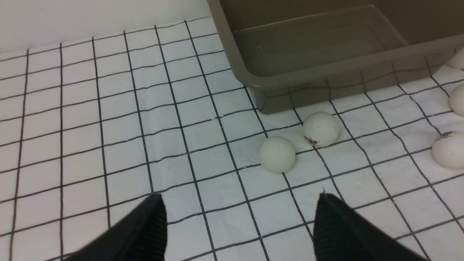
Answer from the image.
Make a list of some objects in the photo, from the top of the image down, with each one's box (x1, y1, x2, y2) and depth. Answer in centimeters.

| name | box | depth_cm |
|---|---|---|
| brown plastic bin | [208, 0, 464, 113] | 47.2 |
| white ball | [303, 112, 340, 147] | 35.7 |
| white ball | [431, 132, 464, 169] | 35.1 |
| white ball | [258, 136, 296, 174] | 34.5 |

